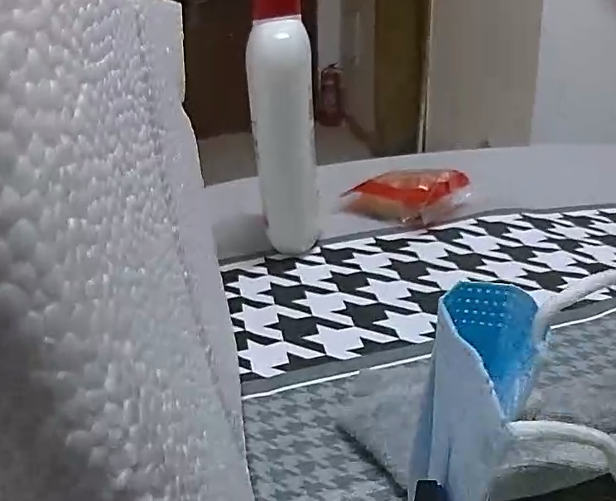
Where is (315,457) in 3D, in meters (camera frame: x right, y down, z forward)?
(0.001, 0.077, 0.181)

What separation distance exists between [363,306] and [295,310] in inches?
1.43

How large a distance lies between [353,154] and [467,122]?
4.422 ft

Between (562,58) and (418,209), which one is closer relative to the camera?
(418,209)

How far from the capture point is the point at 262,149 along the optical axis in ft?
0.980

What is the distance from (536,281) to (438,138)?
1805mm

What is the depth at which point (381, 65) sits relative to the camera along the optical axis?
2668 millimetres

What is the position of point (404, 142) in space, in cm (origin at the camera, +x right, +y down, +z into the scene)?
(51.8, -62.0, 283.4)

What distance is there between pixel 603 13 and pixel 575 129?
0.361m

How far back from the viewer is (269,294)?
11.38 inches

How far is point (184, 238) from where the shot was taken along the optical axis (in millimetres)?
131

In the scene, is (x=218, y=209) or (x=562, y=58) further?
(x=562, y=58)

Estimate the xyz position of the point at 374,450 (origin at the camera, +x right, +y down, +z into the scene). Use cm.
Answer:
(2.3, 7.2, 17.3)

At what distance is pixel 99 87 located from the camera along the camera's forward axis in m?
0.069

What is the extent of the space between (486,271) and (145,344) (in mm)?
245

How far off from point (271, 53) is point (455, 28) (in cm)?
163.2

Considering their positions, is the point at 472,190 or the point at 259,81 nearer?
the point at 259,81

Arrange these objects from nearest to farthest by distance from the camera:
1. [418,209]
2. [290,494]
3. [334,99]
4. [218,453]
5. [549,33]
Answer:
[218,453] < [290,494] < [418,209] < [549,33] < [334,99]

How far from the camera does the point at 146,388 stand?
71mm

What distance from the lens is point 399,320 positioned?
251mm

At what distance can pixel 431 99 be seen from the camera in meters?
1.995

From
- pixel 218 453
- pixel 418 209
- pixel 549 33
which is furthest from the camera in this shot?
pixel 549 33

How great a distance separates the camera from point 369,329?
0.248 metres
